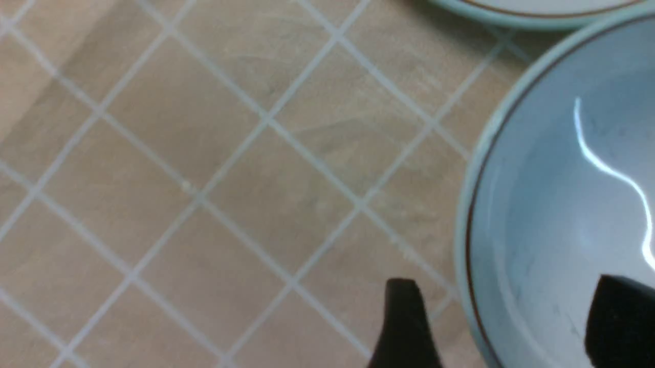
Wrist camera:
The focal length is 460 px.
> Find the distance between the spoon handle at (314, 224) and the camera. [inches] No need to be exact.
Spoon handle not found.
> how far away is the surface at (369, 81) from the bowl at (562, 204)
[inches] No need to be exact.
3 inches.
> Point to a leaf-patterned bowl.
Not in view.
